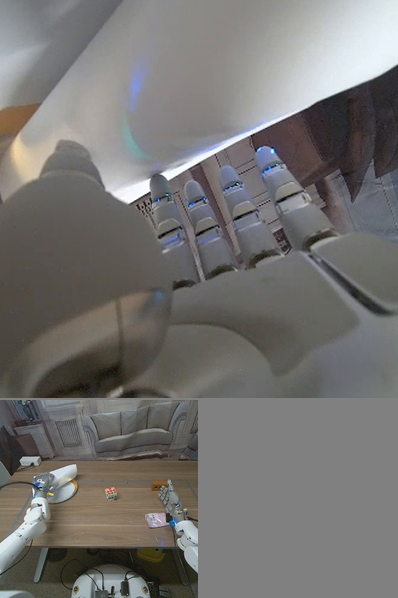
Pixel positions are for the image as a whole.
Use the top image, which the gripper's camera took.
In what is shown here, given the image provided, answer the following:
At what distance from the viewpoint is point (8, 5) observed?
11.0 cm

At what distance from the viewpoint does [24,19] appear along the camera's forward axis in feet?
0.40

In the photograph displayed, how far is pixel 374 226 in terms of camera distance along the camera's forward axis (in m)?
0.60

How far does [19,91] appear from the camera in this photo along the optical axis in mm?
184

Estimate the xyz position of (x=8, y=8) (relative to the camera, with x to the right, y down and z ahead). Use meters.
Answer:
(-0.082, -0.075, 0.112)

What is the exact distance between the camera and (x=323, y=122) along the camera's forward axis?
0.57 m

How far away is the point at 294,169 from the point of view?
549 mm

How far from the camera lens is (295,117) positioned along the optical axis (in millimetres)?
549

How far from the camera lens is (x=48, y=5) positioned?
0.395ft

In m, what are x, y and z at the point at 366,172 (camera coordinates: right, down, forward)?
(0.353, -0.050, 0.594)

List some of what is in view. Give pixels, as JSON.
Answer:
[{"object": "paper", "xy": [200, 62]}]

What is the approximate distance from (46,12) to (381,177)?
66.5cm
